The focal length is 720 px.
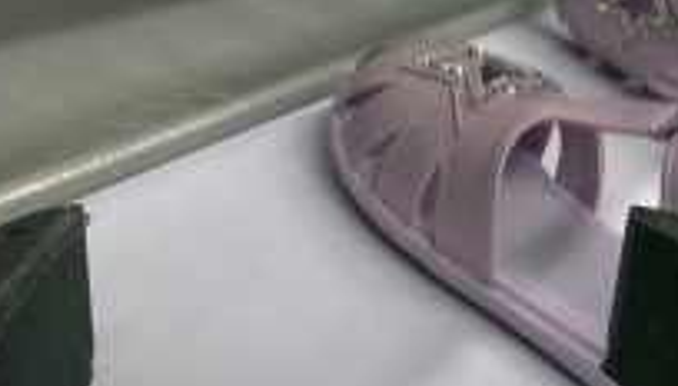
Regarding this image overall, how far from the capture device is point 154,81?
0.238m

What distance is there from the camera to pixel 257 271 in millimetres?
195

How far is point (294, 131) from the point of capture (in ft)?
0.809

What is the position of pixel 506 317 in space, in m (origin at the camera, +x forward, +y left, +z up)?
(0.196, -0.044, -0.033)

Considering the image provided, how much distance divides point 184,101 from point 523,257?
0.382 ft

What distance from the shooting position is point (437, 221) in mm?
196

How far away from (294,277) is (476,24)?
18.4 cm

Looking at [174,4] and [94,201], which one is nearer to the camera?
[94,201]

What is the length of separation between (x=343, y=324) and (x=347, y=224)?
38mm

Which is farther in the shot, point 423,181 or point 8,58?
point 8,58

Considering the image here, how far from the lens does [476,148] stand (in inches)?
7.51

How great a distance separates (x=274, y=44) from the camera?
27.8 centimetres

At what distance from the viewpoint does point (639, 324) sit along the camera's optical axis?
0.316ft

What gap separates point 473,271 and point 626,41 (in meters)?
0.175

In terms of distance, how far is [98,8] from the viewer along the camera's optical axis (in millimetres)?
264

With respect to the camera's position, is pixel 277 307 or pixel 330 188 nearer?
pixel 277 307

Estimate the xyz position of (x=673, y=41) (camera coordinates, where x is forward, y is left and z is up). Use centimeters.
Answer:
(30.3, -13.5, 6.1)

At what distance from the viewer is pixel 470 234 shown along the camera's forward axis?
19.1 centimetres

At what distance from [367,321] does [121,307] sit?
0.064 meters

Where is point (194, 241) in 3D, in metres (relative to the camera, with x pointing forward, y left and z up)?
(0.197, 0.040, -0.013)

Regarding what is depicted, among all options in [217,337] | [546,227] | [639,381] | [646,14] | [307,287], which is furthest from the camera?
[646,14]

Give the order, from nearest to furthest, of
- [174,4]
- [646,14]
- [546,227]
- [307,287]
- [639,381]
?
[639,381]
[307,287]
[546,227]
[174,4]
[646,14]

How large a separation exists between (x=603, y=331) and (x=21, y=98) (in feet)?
0.589
